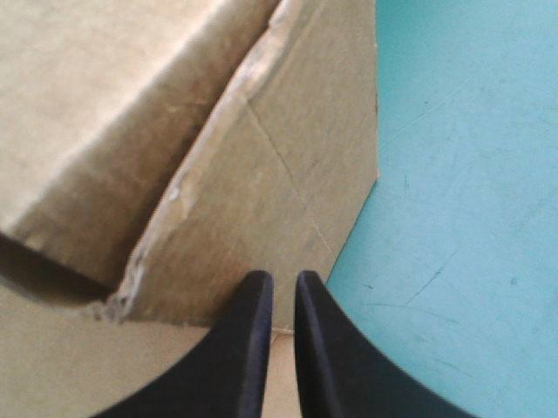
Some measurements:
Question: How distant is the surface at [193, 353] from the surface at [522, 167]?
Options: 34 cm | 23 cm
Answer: 23 cm

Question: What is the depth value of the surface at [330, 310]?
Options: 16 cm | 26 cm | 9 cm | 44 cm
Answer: 9 cm

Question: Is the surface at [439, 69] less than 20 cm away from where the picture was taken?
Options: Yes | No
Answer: No

